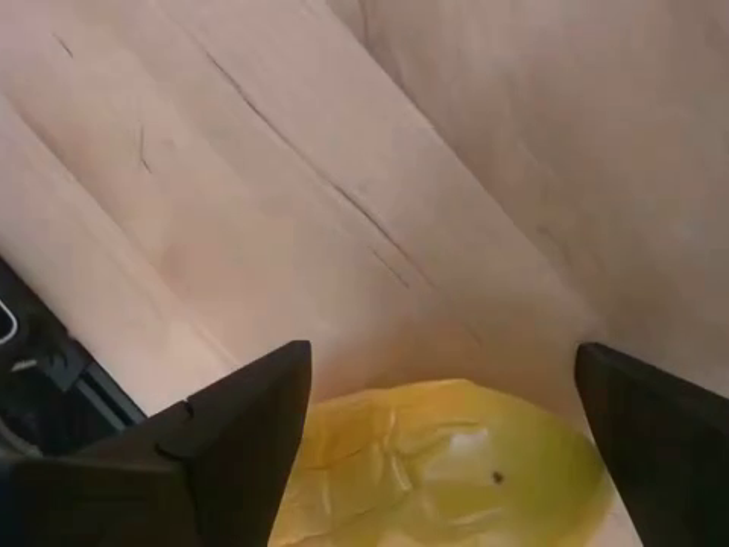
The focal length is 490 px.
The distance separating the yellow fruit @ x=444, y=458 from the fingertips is 21 mm.
